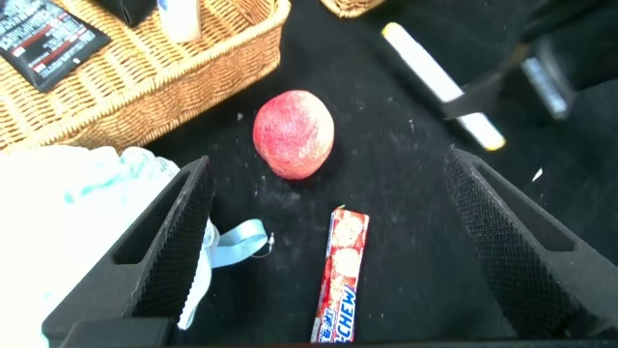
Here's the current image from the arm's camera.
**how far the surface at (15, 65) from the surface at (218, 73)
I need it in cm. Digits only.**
17.0

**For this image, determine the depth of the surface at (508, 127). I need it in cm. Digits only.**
35.2

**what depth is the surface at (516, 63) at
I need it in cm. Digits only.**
20.6

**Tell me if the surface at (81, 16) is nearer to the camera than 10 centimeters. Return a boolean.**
false

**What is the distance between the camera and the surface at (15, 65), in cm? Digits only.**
26.0

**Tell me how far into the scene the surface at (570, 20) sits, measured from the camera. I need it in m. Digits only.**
0.201

